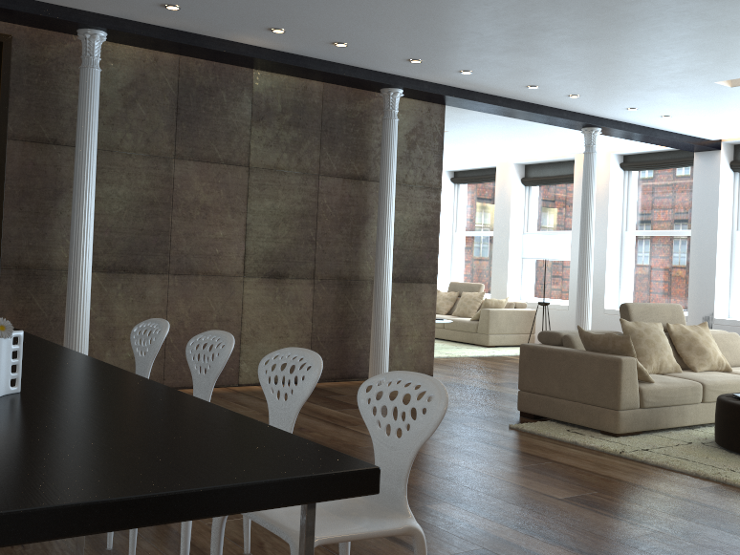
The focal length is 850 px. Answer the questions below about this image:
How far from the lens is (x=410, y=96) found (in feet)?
28.0

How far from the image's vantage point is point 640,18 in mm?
5978

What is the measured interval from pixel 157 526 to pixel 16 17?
4.35m

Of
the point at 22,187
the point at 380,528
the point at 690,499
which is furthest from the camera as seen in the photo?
the point at 22,187

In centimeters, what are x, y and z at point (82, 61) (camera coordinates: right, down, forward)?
(-225, -169, 657)

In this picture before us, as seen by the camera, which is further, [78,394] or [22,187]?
[22,187]

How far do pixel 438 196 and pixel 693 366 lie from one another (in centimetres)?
314

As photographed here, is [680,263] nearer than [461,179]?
Yes

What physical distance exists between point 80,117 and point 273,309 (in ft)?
8.11

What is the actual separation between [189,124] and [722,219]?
7381mm

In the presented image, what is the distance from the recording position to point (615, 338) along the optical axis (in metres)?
6.21

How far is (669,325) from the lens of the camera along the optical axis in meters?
7.38

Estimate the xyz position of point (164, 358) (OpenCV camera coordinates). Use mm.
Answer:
(-1769, 700, 7308)

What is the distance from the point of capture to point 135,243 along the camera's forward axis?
23.3ft

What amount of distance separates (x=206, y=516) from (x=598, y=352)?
17.0 feet

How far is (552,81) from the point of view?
808 centimetres

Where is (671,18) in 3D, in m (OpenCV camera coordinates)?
(2.12, -1.82, 5.95)

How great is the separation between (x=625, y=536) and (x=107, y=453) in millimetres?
2764

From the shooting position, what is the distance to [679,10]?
5.77 m

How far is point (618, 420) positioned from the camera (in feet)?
19.9

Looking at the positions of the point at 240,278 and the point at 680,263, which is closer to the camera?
the point at 240,278

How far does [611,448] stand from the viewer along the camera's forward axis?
569 centimetres

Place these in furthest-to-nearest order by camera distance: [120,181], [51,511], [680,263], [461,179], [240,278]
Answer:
[461,179] > [680,263] > [240,278] > [120,181] > [51,511]
